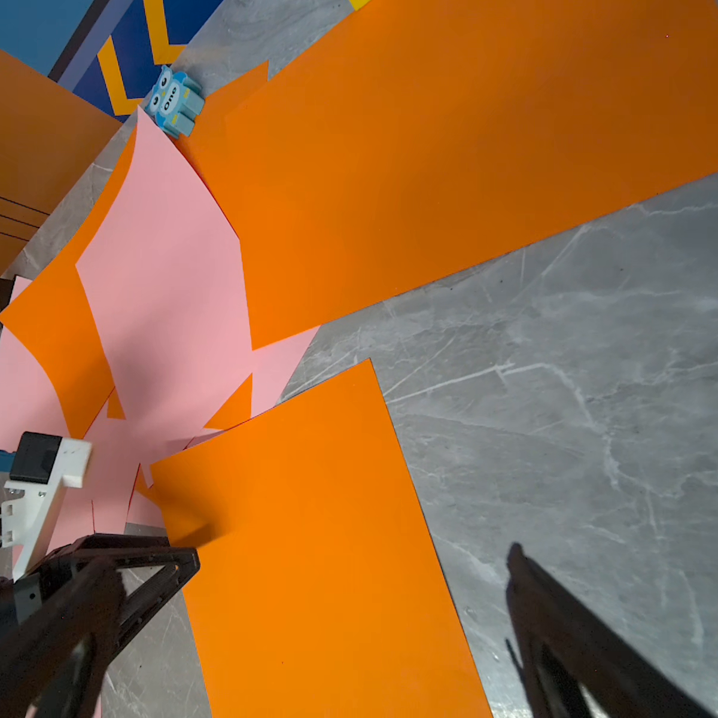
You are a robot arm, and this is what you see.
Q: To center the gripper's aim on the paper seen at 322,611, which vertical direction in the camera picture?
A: Down.
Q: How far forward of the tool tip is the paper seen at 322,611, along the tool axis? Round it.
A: 4 inches.
